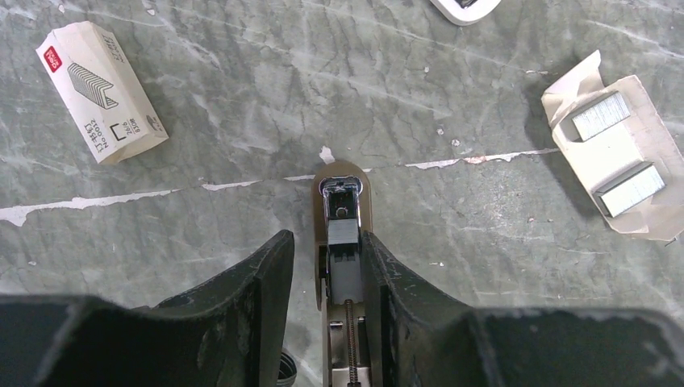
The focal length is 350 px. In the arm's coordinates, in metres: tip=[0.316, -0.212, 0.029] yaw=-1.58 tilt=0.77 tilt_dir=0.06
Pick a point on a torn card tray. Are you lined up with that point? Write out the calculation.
Torn card tray: pixel (637, 141)
Spot straight below the gripper: (326, 236)
Gap right in the image ≈ 0.138 m
Gap up in the image ≈ 0.043 m
Image right, in the arm's axes = (cos(yaw), sin(yaw)) = (cos(-1.58), sin(-1.58)) = (-0.009, -1.000)
Image up, in the arm's axes = (-sin(yaw), cos(yaw)) = (1.000, -0.009)
Move = gap right * image right + gap up * image up = 0.138 * (-0.009, -1.000) + 0.043 * (1.000, -0.009) = (0.042, -0.138) m
Target = tip + move = (0.316, -0.212) + (0.042, -0.138) = (0.358, -0.350) m
Length of the move = sqrt(0.042^2 + (-0.138)^2) = 0.144 m
Lined up (within 0.02 m)? 0.144 >= 0.02, so no
